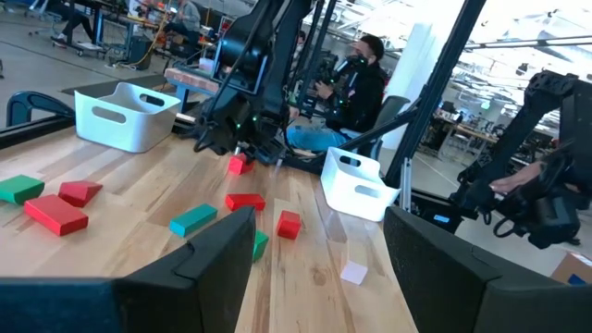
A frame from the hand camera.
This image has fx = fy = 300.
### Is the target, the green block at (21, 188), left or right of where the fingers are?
left

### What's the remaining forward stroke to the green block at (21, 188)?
213 millimetres

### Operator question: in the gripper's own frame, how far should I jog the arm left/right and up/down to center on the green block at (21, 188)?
326 millimetres to the left, 80 millimetres down

